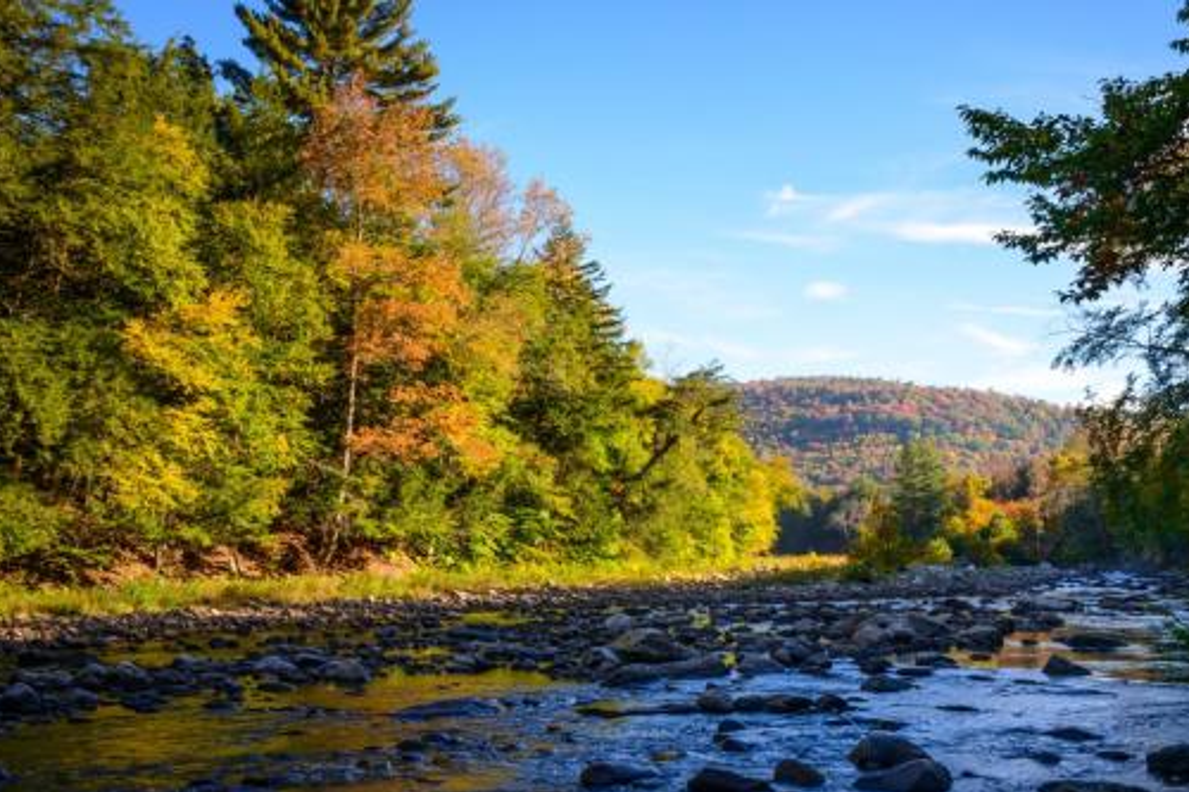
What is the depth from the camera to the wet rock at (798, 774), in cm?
716.0
